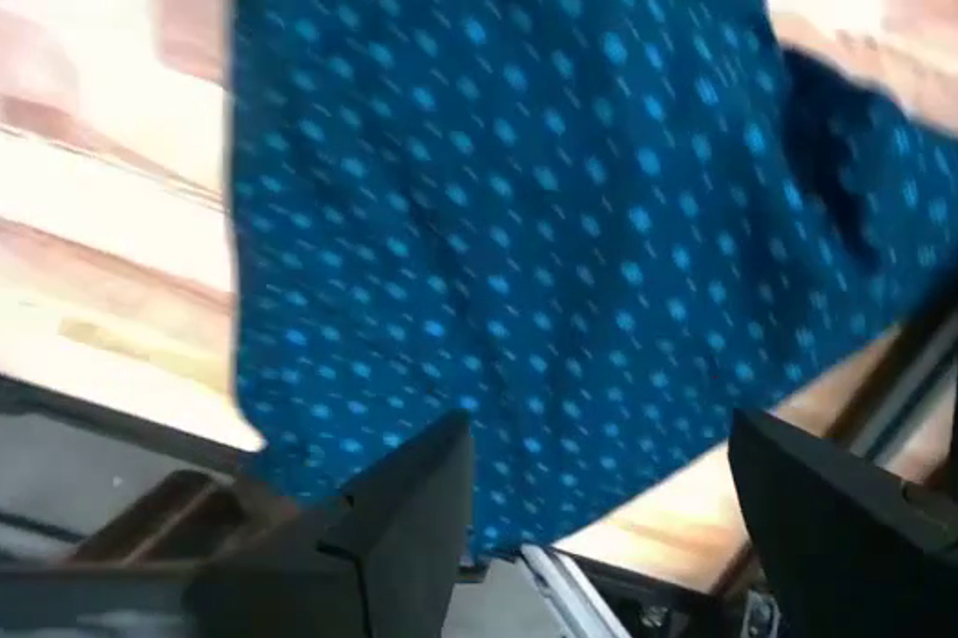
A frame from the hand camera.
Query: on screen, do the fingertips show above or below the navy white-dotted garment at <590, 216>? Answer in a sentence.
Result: In the photo, the fingertips are below the navy white-dotted garment at <590, 216>.
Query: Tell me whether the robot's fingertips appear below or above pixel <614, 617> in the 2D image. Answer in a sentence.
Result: The robot's fingertips appear above pixel <614, 617> in the 2D image.
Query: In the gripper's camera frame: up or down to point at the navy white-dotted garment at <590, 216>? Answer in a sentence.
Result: In the camera picture, the vertical way to aim at the navy white-dotted garment at <590, 216> is up.
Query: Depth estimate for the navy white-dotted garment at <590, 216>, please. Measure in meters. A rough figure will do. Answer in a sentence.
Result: In this image, the depth of the navy white-dotted garment at <590, 216> is roughly 0.17 meters.
